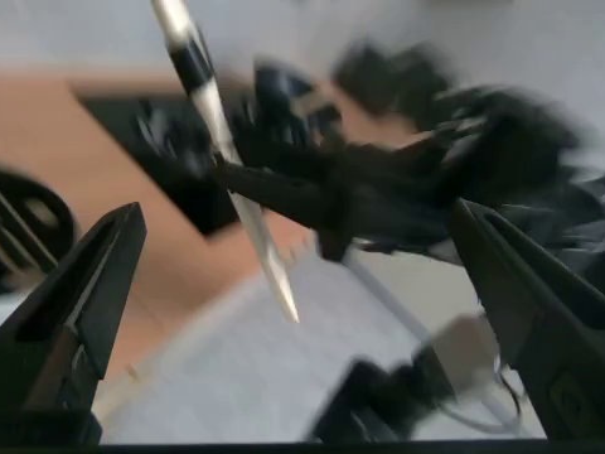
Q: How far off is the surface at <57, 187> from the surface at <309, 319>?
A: roughly 1.56 m
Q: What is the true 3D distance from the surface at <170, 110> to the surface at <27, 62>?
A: I'd say 0.31 m.
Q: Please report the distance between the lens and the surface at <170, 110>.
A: 0.96 m.
